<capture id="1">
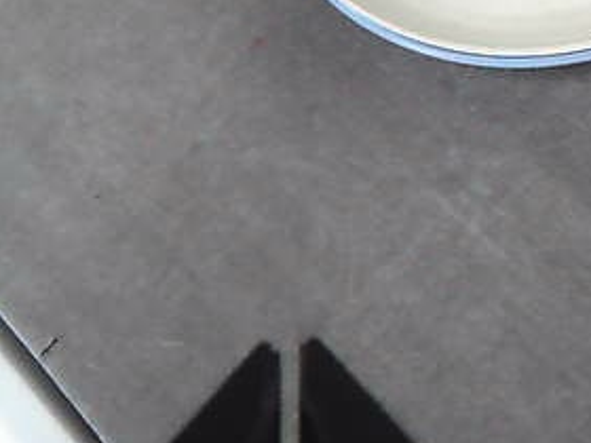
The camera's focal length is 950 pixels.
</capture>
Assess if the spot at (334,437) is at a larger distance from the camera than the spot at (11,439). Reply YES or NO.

NO

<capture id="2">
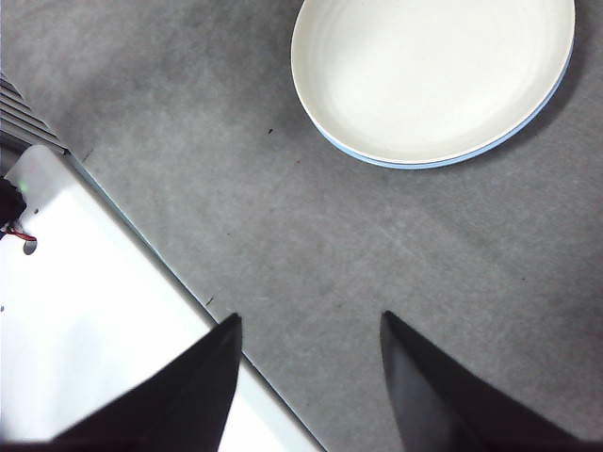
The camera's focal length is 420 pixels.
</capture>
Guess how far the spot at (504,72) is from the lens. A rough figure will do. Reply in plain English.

Roughly 31 centimeters from the viewpoint.

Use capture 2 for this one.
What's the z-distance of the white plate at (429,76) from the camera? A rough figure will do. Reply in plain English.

The camera is 33 centimeters from the white plate at (429,76).

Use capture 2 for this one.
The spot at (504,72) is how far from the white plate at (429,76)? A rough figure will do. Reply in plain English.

Roughly 5 centimeters.

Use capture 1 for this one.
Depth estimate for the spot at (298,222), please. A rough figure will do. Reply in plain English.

It's 34 centimeters away.

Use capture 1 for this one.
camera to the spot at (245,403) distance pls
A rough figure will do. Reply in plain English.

Maybe 10 centimeters.

